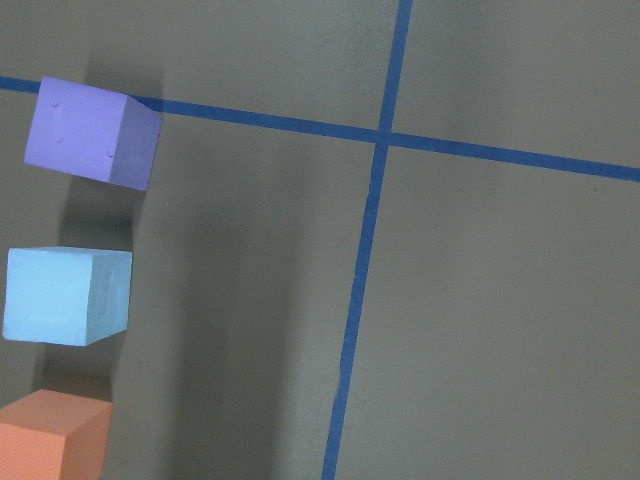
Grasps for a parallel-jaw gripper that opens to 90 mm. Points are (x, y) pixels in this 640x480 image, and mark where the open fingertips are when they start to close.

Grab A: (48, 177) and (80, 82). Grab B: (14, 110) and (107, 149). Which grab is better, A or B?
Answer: A

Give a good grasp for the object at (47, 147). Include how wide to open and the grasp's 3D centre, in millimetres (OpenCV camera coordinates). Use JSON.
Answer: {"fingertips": [[89, 188], [113, 89]], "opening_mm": 75, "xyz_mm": [-160, -72, 337]}

